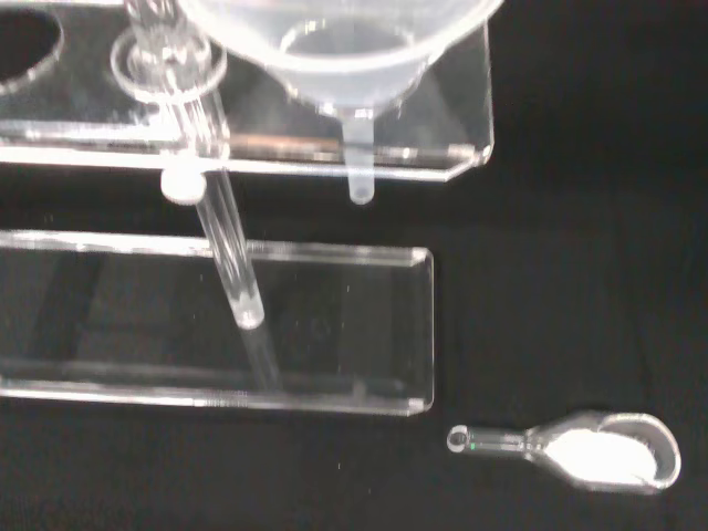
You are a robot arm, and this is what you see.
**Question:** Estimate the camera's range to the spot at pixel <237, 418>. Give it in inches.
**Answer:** 13.3

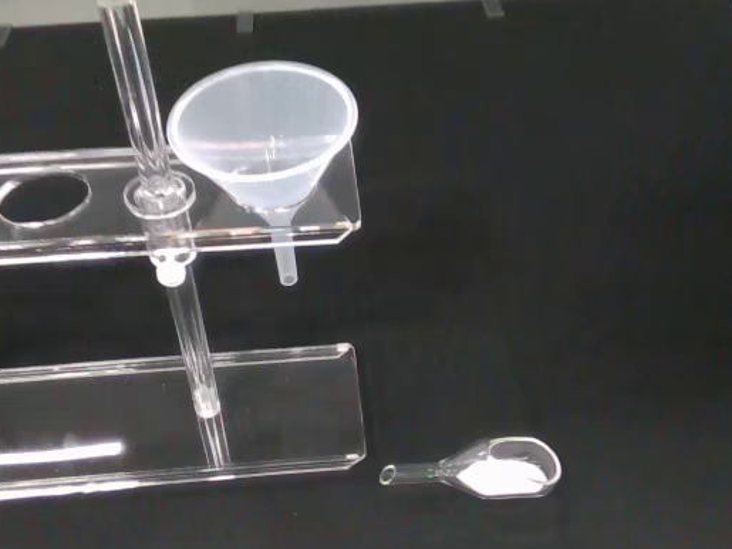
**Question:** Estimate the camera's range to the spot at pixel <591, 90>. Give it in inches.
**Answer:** 33.0

